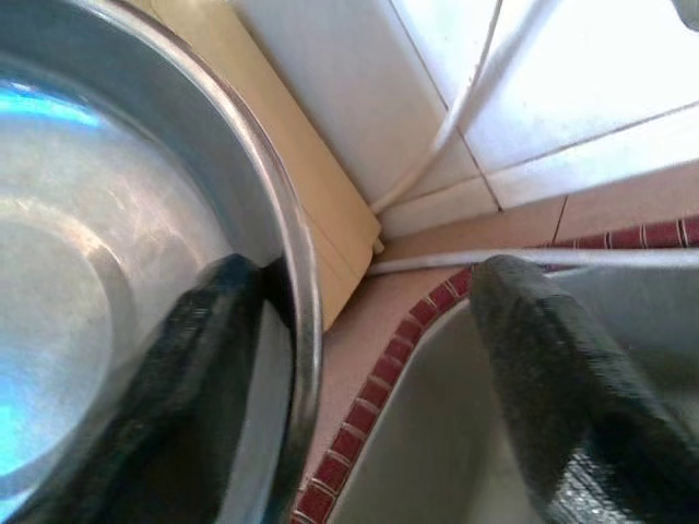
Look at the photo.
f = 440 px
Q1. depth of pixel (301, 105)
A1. Roughly 42 cm.

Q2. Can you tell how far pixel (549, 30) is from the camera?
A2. Roughly 28 cm.

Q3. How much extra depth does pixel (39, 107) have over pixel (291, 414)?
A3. Roughly 4 cm.

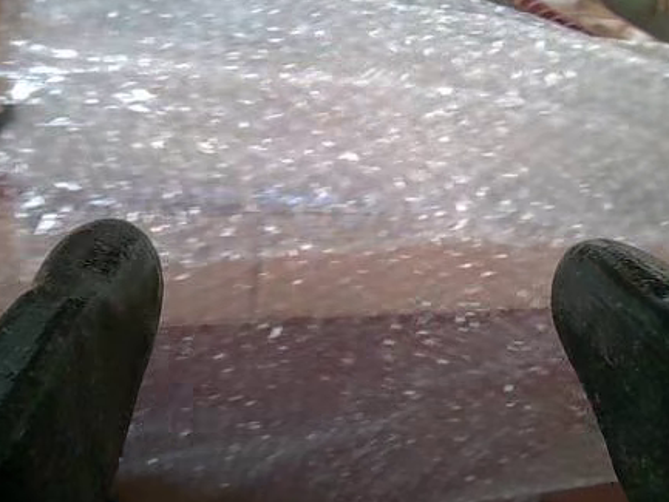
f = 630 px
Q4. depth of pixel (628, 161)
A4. Roughly 29 cm.

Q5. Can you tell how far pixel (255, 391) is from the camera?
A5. Roughly 31 cm.

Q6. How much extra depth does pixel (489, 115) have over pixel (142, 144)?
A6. Roughly 5 cm.

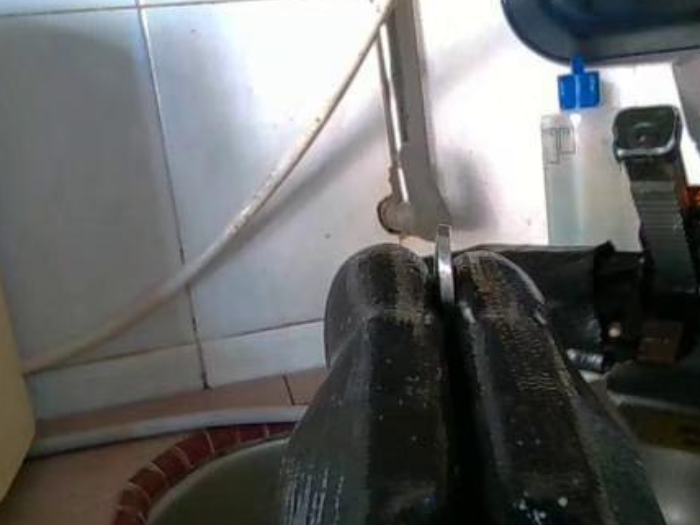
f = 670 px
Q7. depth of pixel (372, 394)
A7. Roughly 6 cm.

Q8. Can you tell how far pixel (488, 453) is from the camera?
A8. Roughly 6 cm.

